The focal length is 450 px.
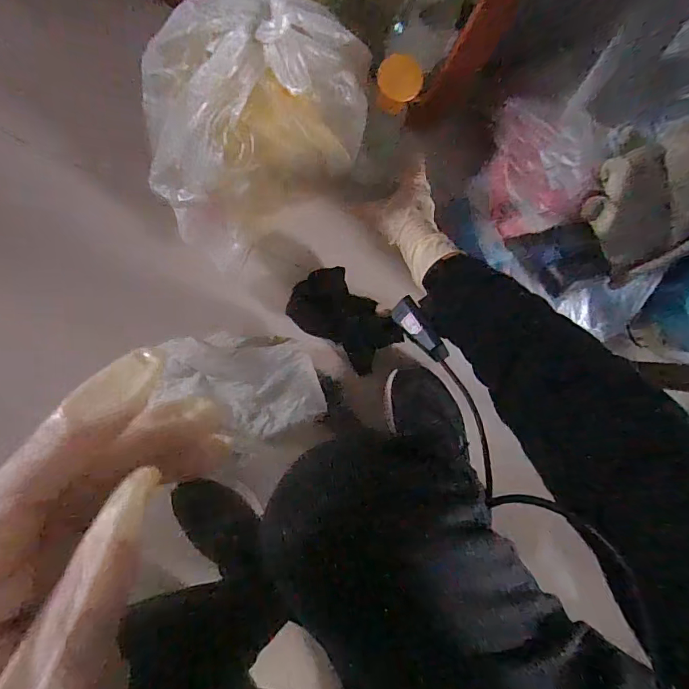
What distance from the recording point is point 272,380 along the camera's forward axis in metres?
0.563

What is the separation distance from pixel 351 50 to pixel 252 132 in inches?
4.73

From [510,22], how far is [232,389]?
508mm

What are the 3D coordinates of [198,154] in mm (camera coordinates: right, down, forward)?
(-147, -191, 450)

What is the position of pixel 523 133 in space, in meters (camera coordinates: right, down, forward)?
(0.197, -0.233, 0.507)

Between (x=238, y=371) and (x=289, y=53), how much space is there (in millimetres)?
342

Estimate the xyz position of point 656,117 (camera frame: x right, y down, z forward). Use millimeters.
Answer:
(307, -223, 456)

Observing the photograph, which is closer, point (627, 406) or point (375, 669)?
point (627, 406)

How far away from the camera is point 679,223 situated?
51.4 cm

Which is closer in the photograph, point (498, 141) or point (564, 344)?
point (564, 344)

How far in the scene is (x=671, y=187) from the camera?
493 millimetres

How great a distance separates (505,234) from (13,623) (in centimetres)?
53.1

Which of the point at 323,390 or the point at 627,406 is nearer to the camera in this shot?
the point at 627,406

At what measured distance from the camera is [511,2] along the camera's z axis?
0.464 meters

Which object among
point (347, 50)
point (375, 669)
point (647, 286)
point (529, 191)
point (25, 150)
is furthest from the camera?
point (25, 150)

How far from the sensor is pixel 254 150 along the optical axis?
43.1 cm

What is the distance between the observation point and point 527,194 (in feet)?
1.684

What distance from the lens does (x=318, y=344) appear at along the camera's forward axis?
2.029 feet

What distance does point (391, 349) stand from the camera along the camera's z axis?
0.625m

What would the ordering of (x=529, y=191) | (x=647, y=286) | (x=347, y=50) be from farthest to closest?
(x=647, y=286), (x=529, y=191), (x=347, y=50)

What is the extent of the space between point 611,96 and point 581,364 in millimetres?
305

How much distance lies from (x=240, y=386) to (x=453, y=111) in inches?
16.38

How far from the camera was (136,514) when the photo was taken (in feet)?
0.454
